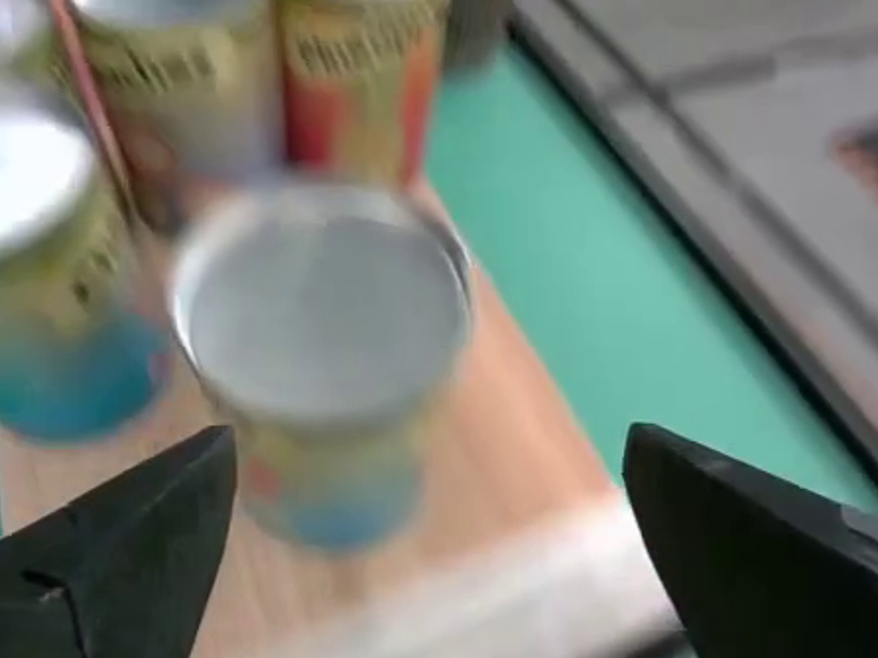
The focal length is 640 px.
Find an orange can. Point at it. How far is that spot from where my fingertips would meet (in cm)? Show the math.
Where the fingertips would meet: at (447, 460), depth ~ 10.9 cm
Orange can: at (361, 46), depth ~ 21.7 cm
Ahead = object depth - fingertip depth = 21.7 - 10.9 = 10.8 cm
Right of the fingertips ~ -1.9 cm
Down from the fingertips ~ -12.2 cm
Total distance = sqrt(ahead**2 + right**2 + down**2) = sqrt(10.8**2 + (-1.9)**2 + (-12.2)**2) = 16.4 cm
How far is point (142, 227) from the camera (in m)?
0.271
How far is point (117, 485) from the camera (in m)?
0.081
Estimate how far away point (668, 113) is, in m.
1.919
